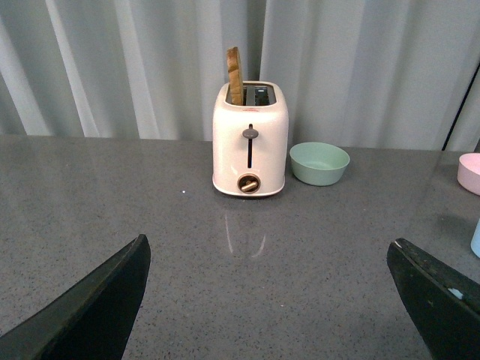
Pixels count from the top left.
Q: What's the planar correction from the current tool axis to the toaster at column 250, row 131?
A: Right: 0.9 cm / down: 8.8 cm
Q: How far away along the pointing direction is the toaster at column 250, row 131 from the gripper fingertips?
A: About 35.4 cm
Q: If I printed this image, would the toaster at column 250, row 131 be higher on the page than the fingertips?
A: Yes
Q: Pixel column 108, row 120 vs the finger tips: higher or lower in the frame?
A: Higher
